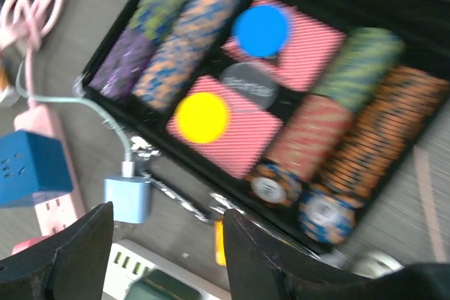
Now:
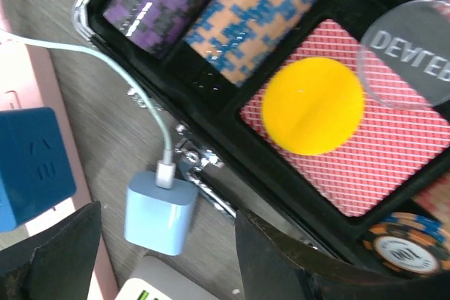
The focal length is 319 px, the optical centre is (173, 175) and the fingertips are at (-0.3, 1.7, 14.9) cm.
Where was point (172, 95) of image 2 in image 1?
[128, 120]
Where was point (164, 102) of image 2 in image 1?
[123, 124]
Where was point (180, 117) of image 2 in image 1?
[132, 130]
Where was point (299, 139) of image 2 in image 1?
[199, 135]
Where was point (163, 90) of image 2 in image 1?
[122, 117]
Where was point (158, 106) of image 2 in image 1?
[120, 127]
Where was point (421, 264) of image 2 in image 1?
[276, 192]
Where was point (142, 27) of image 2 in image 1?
[109, 87]
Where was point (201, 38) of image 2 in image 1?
[138, 87]
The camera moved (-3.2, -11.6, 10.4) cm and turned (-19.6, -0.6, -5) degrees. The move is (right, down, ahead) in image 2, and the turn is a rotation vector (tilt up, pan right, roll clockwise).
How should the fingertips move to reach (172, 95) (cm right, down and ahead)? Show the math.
In image 1: (128, 120)
Lens distortion: small
With the camera's turn undone = (128, 120) rotated by (19.6, 0.6, 5) degrees = (137, -9)
Shift in y = -9 - 95 = -104 px
Pixels from centre = -9 - 175 = -184 px
Depth = (focal length · move down - pixels from centre · move ahead) / shift = (319 · (-11.6) - (-184) · 10.4) / (-104) = (-3700.4 - (-1913.6)) / (-104) = -1786.8 / (-104) = 17.2 cm
Right of the camera = (x - centre x) · depth / focal length = (172 - 173) · 17.2 / 319 = -0.1 cm
Down from the camera = (y - centre y) · depth / focal length = (95 - 175) · 17.2 / 319 = -4.3 cm
From the fingertips = (right, down, depth) - fingertips = (-0.1, -4.3, 17.2) - (-0.3, 1.7, 14.9) = (0.2, -6.0, 2.3) cm
Is that point where the fingertips would close? no
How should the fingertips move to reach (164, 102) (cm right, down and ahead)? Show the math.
In image 1: (123, 124)
Lens distortion: small
With the camera's turn undone = (123, 124) rotated by (19.6, 0.6, 5) degrees = (131, -4)
Shift in y = -4 - 102 = -106 px
Pixels from centre = -4 - 175 = -179 px
Depth = (focal length · move down - pixels from centre · move ahead) / shift = (319 · (-11.6) - (-179) · 10.4) / (-106) = (-3700.4 - (-1861.6)) / (-106) = -1838.8 / (-106) = 17.3 cm
Right of the camera = (x - centre x) · depth / focal length = (164 - 173) · 17.3 / 319 = -0.5 cm
Down from the camera = (y - centre y) · depth / focal length = (102 - 175) · 17.3 / 319 = -4.0 cm
From the fingertips = (right, down, depth) - fingertips = (-0.5, -4.0, 17.3) - (-0.3, 1.7, 14.9) = (-0.2, -5.7, 2.4) cm
Is that point where the fingertips would close? no
